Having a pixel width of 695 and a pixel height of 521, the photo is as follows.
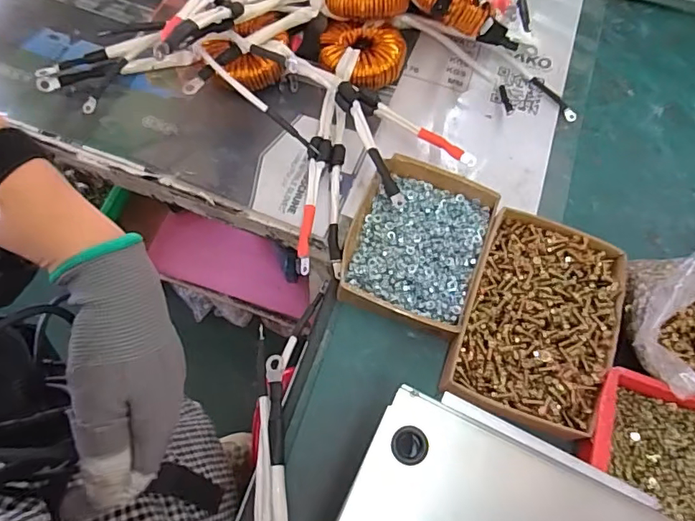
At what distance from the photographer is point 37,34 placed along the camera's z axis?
67.0 cm

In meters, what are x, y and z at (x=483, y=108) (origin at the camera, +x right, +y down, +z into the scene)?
(0.178, -0.199, 0.652)

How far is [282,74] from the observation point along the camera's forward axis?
63.5 cm

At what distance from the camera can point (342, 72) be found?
61.9 centimetres

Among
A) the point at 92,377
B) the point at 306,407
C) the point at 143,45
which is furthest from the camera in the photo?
the point at 143,45

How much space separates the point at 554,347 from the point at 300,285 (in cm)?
53.9

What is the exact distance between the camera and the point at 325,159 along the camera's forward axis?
22.30 inches

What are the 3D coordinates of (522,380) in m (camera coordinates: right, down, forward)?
(0.168, 0.116, 0.476)

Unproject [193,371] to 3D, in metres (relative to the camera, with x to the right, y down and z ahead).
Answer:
(-0.387, 0.278, 1.232)

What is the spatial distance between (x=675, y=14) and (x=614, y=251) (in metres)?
0.442

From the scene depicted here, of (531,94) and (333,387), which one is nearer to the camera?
(333,387)

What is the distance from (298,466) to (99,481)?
25.0 centimetres

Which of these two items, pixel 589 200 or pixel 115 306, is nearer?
pixel 115 306

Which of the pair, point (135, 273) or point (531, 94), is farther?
point (531, 94)

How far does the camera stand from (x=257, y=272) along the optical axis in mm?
966

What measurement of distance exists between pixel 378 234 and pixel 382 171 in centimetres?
7.0

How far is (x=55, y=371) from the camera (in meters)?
0.366

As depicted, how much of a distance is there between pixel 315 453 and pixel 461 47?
0.561m

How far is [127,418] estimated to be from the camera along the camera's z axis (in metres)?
0.263

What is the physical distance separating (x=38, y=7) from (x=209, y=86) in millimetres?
291

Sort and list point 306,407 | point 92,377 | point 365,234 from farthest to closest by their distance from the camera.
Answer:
point 365,234, point 306,407, point 92,377

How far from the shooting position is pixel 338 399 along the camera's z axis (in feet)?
1.667

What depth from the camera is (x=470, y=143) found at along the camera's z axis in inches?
24.94
